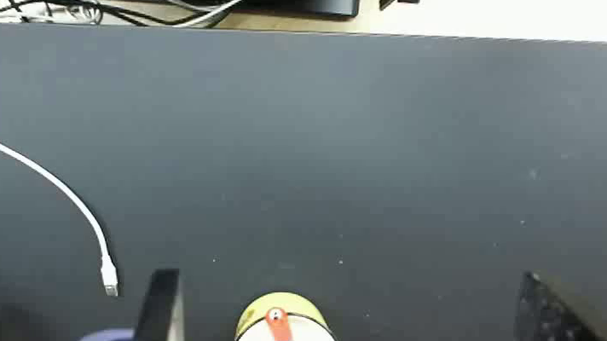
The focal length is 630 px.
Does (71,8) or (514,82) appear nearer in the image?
(514,82)

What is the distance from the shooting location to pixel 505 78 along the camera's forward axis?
0.60m

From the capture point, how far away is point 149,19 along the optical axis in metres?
1.39

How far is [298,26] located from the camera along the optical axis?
1.44 m

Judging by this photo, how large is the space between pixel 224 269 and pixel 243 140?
0.12 m

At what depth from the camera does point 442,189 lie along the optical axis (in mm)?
599

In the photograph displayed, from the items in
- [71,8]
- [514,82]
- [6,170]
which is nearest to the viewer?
[6,170]

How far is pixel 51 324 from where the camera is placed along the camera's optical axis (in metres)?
0.58

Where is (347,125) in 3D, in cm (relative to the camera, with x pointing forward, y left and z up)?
(58.7, -3.9, 4.0)

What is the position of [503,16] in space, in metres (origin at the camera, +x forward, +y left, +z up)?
(1.502, -0.444, 0.342)

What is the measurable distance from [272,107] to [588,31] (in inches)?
46.35

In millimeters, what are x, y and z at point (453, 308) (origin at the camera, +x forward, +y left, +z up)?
(610, -143, -133)

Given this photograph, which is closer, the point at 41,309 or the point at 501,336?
the point at 41,309

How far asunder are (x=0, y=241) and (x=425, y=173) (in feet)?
1.33

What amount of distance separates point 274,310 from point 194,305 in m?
0.12

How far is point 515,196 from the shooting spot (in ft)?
1.99

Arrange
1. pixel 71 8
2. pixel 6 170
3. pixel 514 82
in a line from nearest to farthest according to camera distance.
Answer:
1. pixel 6 170
2. pixel 514 82
3. pixel 71 8

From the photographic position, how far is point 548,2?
1.51m

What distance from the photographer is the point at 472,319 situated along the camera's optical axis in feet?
2.01

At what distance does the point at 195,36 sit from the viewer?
57.0cm

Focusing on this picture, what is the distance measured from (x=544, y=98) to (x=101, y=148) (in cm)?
40.7

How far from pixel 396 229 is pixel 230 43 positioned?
231 mm
